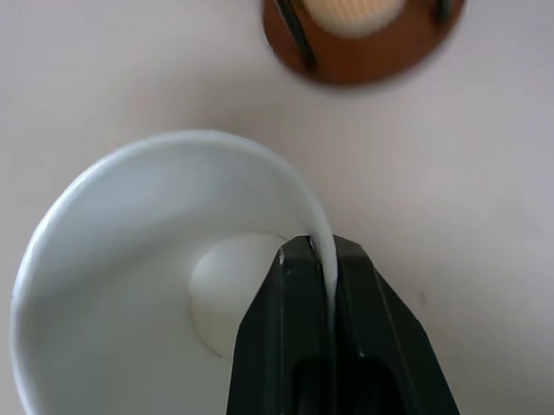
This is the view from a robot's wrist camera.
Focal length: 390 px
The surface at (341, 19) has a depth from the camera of 18 cm.
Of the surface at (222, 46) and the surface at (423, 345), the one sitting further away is the surface at (222, 46).
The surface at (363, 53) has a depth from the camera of 19 cm.
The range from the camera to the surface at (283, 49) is 21 cm.
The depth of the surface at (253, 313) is 7 cm.
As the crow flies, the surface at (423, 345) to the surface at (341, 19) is 17 cm.
